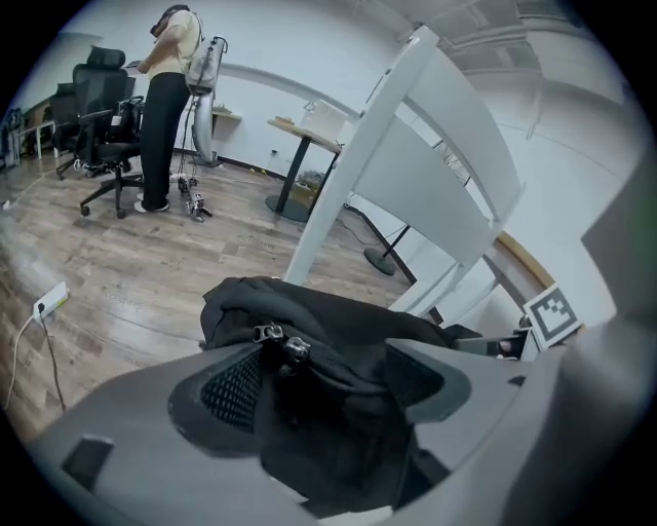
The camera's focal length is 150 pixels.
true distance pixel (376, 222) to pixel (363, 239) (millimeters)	762
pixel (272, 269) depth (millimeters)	894
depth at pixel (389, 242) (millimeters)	2203
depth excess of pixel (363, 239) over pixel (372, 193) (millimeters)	1861
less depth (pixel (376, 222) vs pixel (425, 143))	pixel (425, 143)
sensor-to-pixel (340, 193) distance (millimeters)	161
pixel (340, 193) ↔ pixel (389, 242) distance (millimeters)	2249
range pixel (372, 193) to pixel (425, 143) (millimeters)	93
